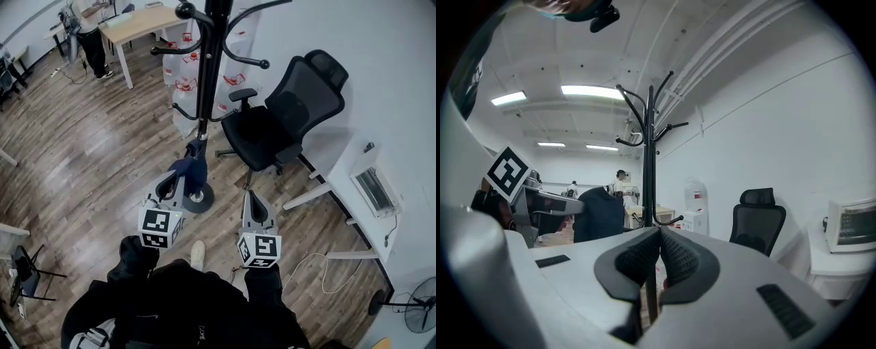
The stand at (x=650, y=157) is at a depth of 0.42m.
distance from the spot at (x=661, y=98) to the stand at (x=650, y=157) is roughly 2.43m
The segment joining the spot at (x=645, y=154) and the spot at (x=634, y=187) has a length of 4.76m.
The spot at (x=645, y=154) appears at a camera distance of 0.42m.
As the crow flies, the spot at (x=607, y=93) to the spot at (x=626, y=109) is 1.25m.
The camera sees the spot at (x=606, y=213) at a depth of 0.21m.
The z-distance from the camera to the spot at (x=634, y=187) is 4.98m.
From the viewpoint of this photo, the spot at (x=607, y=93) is 1.51m away.
